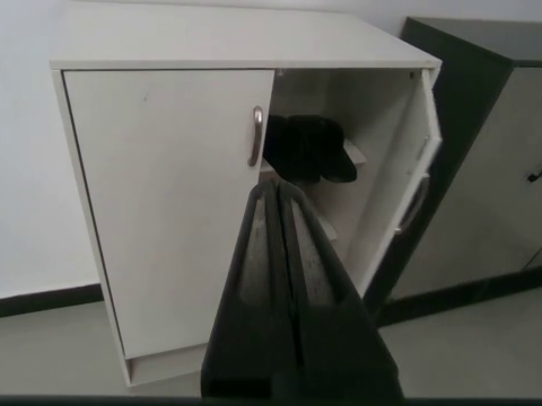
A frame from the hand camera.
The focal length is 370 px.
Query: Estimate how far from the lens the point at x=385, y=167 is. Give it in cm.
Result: 60.6 centimetres.
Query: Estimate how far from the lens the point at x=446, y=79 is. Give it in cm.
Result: 65.5 centimetres.
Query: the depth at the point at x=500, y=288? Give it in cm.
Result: 108.2 centimetres.
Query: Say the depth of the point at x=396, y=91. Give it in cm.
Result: 55.2 centimetres.
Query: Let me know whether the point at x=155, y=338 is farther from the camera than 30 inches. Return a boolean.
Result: False
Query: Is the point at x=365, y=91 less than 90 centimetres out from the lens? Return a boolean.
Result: True
